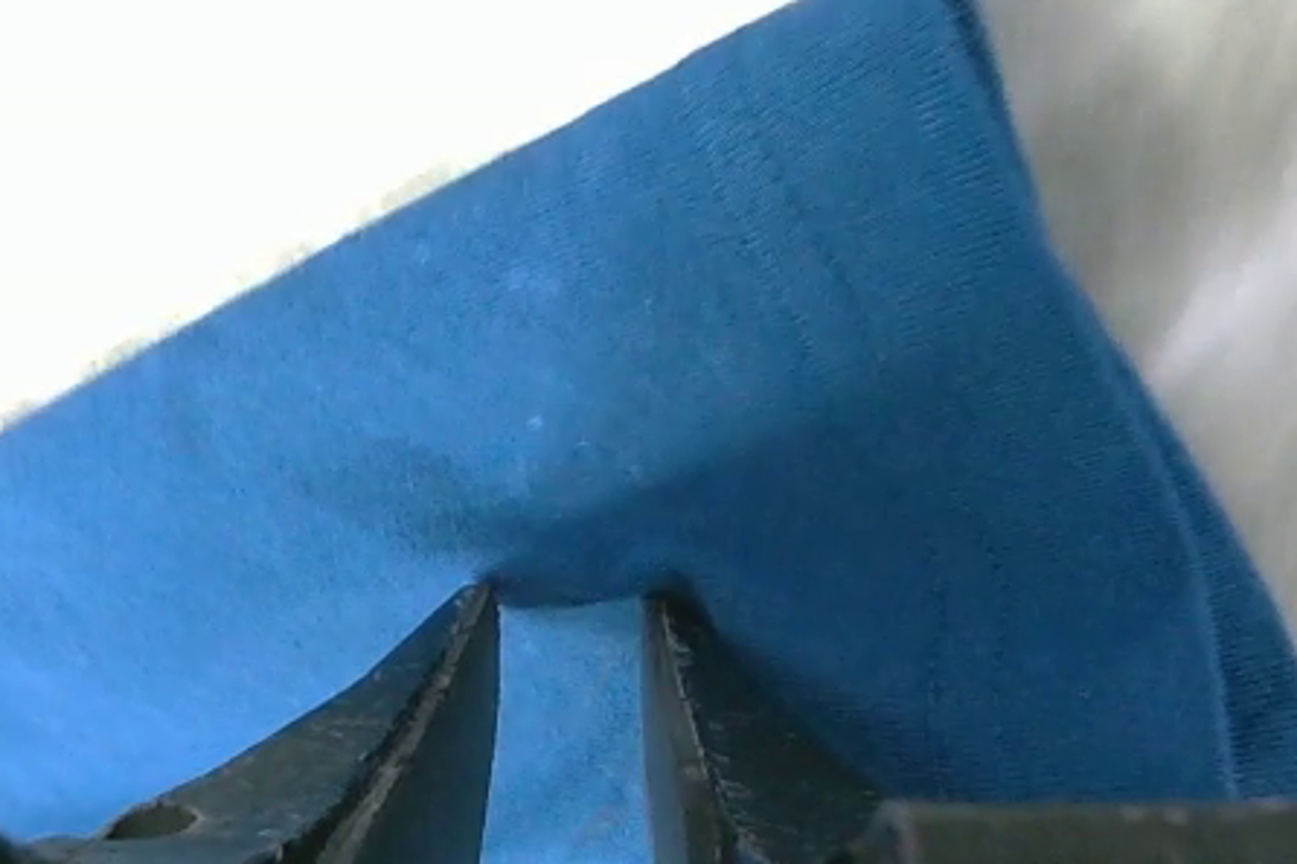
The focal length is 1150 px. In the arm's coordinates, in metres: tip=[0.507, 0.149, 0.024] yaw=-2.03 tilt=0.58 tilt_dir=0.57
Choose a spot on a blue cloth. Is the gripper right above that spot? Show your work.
Blue cloth: at (748, 338)
Going straight down, the gripper lands at: (575, 604)
Gap right in the image ≈ 0.020 m
Gap up in the image ≈ 0.042 m
Image right, in the arm's axes = (cos(yaw), sin(yaw)) = (cos(-2.03), sin(-2.03)) = (-0.443, -0.896)
Image up, in the arm's axes = (-sin(yaw), cos(yaw)) = (0.896, -0.443)
Move = gap right × image right + gap up × image up = 0.020 × (-0.443, -0.896) + 0.042 × (0.896, -0.443) = (0.029, -0.037) m
Goal = tip + move = (0.507, 0.149) + (0.029, -0.037) = (0.536, 0.112) m
Length of the move = √(0.029² + (-0.037)²) = 0.047 m
Lined up (within 0.02 m)? 0.047 ≥ 0.02, so no
